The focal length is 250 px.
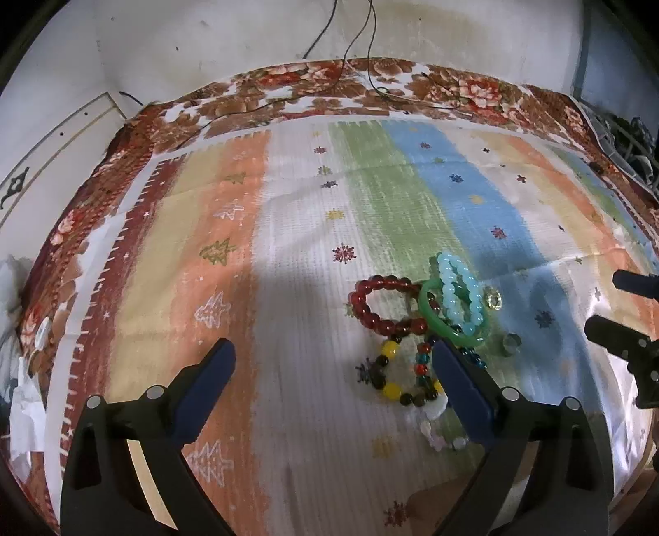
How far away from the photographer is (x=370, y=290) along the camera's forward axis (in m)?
0.226

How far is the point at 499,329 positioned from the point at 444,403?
9.3 cm

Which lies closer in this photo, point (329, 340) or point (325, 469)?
point (325, 469)

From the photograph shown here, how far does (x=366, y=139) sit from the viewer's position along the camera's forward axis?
0.407 m

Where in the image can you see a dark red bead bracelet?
[363,309]

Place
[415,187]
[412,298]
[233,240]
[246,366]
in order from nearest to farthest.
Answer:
[246,366] < [412,298] < [233,240] < [415,187]

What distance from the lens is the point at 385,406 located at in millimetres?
165

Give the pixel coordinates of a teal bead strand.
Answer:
(422,360)

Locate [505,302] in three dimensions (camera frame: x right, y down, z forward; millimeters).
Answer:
(173, 30, 211)

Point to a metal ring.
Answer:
(512, 343)

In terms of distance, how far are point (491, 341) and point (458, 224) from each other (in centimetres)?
14.6

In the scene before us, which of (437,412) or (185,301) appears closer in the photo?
(437,412)

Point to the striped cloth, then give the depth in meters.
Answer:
(288,206), 0.299 meters

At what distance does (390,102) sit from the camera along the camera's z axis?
0.550m

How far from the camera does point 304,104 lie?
21.35 inches

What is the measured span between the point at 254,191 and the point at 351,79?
60.1 cm

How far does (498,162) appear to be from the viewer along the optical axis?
0.374 metres

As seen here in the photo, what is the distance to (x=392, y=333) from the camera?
200mm

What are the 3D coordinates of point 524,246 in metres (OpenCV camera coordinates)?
(0.237, -0.032, 0.249)

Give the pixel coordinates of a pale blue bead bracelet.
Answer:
(459,289)

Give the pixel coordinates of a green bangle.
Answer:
(428, 313)

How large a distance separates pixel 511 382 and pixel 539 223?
0.244 meters

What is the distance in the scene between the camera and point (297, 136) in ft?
1.383
